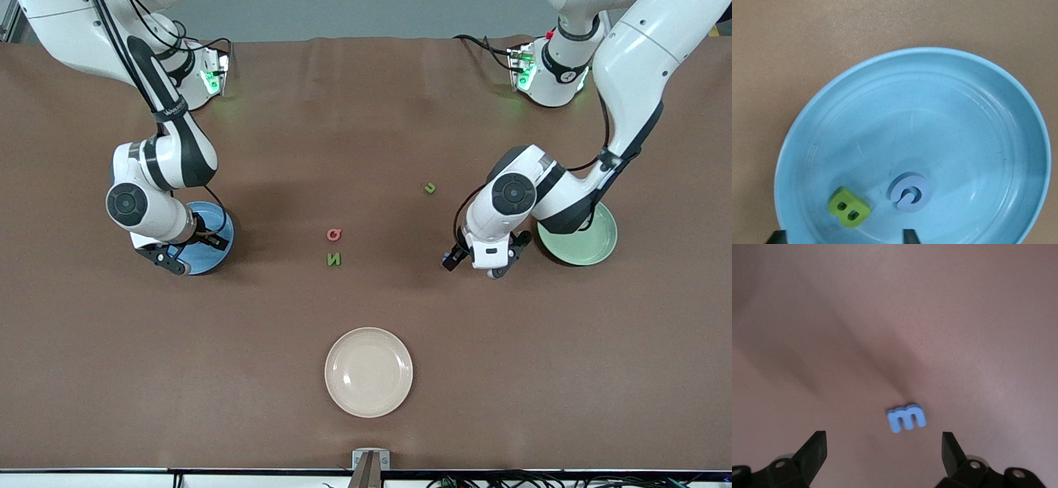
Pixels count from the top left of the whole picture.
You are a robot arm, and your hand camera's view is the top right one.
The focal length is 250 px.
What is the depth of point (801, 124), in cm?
15.6
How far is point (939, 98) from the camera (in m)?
0.18
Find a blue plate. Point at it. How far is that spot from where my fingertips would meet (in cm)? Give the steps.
Where the fingertips would meet: at (844, 238), depth ≈ 16.4 cm
Blue plate: at (975, 108), depth ≈ 18.0 cm
Ahead = object depth − fingertip depth = 18.0 − 16.4 = 1.6 cm
Right of the fingertips ≈ 9.3 cm
Down from the fingertips ≈ -8.8 cm
Distance = √(ahead² + right² + down²) = √(1.6² + 9.3² + (-8.8)²) = 12.9 cm
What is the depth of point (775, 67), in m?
0.17
